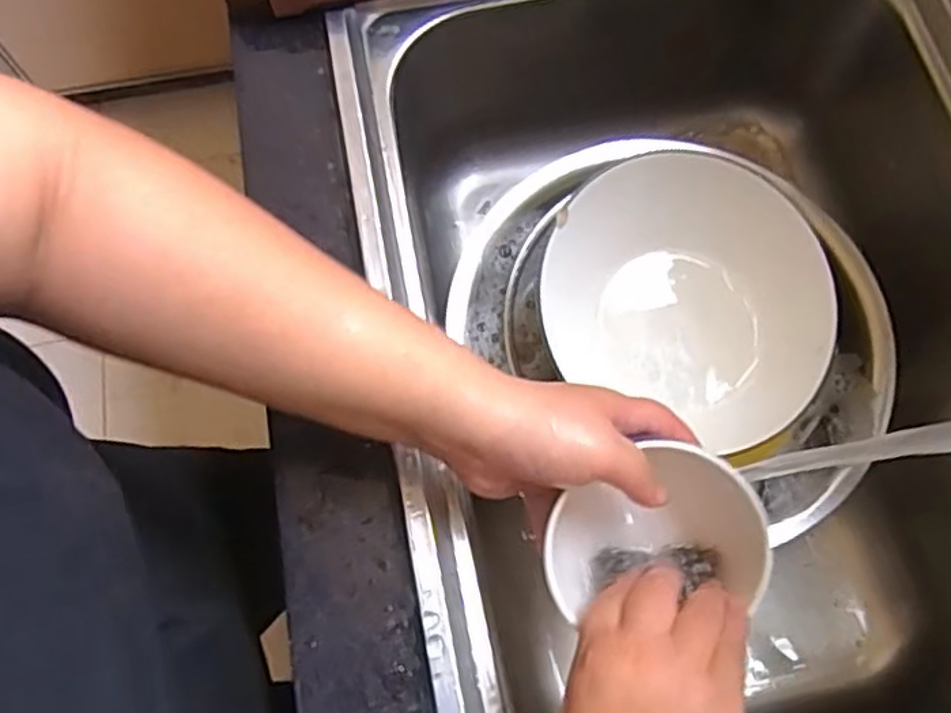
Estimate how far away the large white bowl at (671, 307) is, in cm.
53.4
